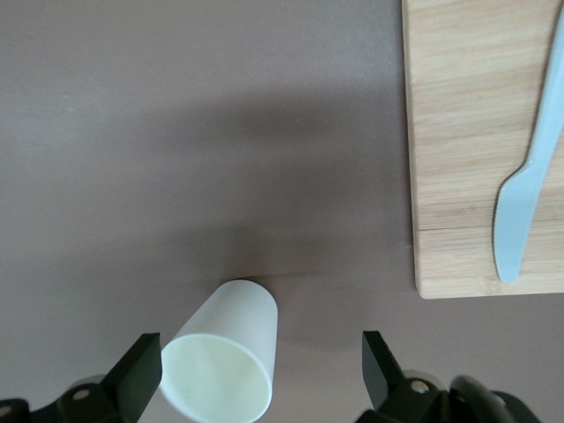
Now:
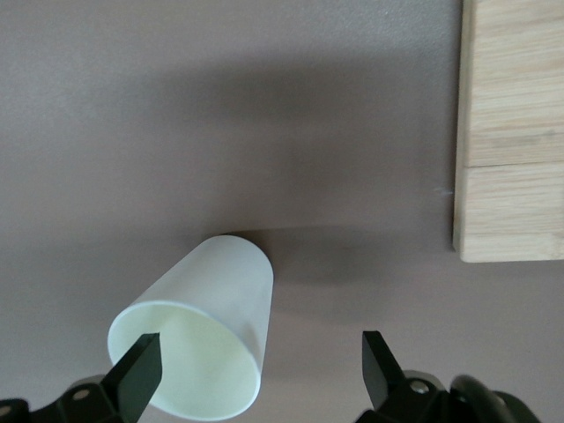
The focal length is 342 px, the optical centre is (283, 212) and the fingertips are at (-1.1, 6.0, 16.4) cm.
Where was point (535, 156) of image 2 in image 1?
[464, 222]
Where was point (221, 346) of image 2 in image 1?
[238, 368]
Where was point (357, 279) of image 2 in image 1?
[344, 313]
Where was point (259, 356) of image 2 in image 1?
[272, 373]
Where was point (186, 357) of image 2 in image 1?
[210, 376]
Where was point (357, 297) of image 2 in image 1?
[345, 327]
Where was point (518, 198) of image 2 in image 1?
[456, 252]
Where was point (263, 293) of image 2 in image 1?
[272, 326]
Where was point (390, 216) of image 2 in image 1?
[367, 264]
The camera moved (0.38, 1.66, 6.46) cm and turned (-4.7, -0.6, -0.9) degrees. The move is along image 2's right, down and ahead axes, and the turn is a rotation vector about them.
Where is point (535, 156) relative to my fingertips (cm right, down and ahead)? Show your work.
In image 1: (464, 222)
Lens distortion: small
Without the rotation = (464, 222) rotated by (4.7, 0.6, 0.9) degrees = (469, 197)
Disparity in x = 469 - 535 = -66 px
Pixels from centre = 469 - 283 = 186 px
Depth = (focal length * move right - pixels from centre * move ahead) / disparity = (342 * 0.38 - 186 * 6.46) / (-66) = (129.96 - 1201.56) / (-66) = -1071.6 / (-66) = 16.2 cm
Right of the camera ~ 12.1 cm
Down from the camera ~ -2.7 cm
From the fingertips = (right, down, depth) - fingertips = (12.1, -2.7, 16.2) - (-1.1, 6.0, 16.4) = (13.2, -8.7, -0.2) cm
Between the fingers? no
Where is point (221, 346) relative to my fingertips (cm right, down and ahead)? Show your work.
In image 1: (238, 368)
Lens distortion: small
Without the rotation = (238, 368) rotated by (4.7, 0.6, 0.9) degrees = (241, 334)
Disparity in x = 241 - 221 = 20 px
Pixels from centre = 241 - 283 = -42 px
Depth = (focal length * move right - pixels from centre * move ahead) / disparity = (342 * 0.38 - (-42) * 6.46) / 20 = (129.96 - (-271.32)) / 20 = 401.28 / 20 = 20.1 cm
Right of the camera = (x - centre x) * depth / focal length = (221 - 283) * 20.1 / 342 = -3.6 cm
Down from the camera = (y - centre y) * depth / focal length = (346 - 212) * 20.1 / 342 = 7.9 cm
From the fingertips = (right, down, depth) - fingertips = (-3.6, 7.9, 20.1) - (-1.1, 6.0, 16.4) = (-2.5, 1.9, 3.7) cm
Between the fingers? no
